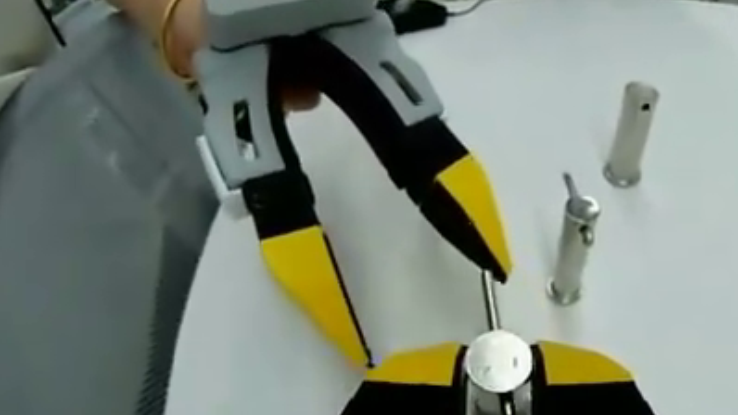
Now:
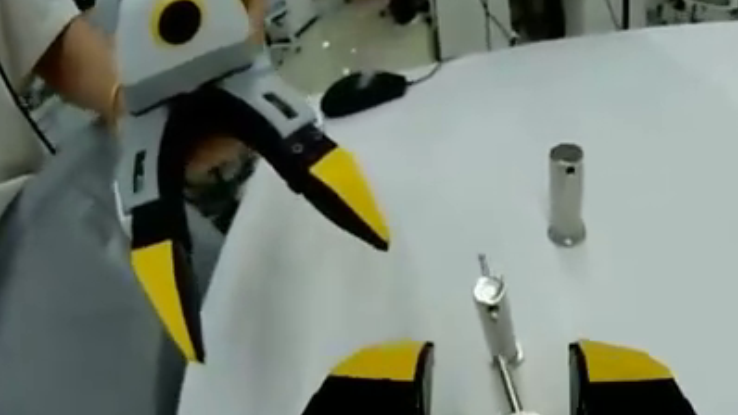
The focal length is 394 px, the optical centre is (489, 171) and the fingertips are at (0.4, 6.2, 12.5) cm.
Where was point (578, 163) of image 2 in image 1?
[653, 102]
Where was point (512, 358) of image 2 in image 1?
[574, 292]
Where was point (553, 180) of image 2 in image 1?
[624, 115]
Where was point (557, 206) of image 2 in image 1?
[620, 144]
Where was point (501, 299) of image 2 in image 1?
[596, 219]
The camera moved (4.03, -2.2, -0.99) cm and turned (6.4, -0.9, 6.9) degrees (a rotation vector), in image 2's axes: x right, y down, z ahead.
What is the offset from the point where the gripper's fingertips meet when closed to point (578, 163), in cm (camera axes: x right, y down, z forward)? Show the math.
Match in image 1: (653, 102)
Lens distortion: too large to triangulate
Depth ~ 21.3 cm
Right of the camera = (x - centre x) * depth / focal length = (578 - 489) * 21.3 / 394 = 4.8 cm
Down from the camera = (y - centre y) * depth / focal length = (163 - 171) * 21.3 / 394 = -0.4 cm
Offset = (right, down, depth) - fingertips = (4.8, -0.4, 21.3) - (0.4, 6.2, 12.5) = (4.4, -6.6, 8.8) cm
Would closing now pinch that exact spot? no
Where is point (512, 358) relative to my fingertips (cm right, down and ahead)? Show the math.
Match in image 1: (574, 292)
Lens distortion: noticeable, but triangulation still works here
Corrected for the turn = (574, 292) rotated by (-6.4, 0.9, -6.9) degrees = (601, 330)
Shift in x = 601 - 512 = 89 px
Pixels from centre = 601 - 489 = 112 px
Depth = (focal length * move right - pixels from centre * move ahead) / shift = (394 * 4.03 - 112 * (-0.99)) / 89 = (1587.82 - (-110.88)) / 89 = 1698.7 / 89 = 19.1 cm
Right of the camera ~ 1.2 cm
Down from the camera ~ 9.9 cm
Offset = (right, down, depth) - fingertips = (1.2, 9.9, 19.1) - (0.4, 6.2, 12.5) = (0.8, 3.7, 6.6) cm
Would closing now pinch that exact spot? no
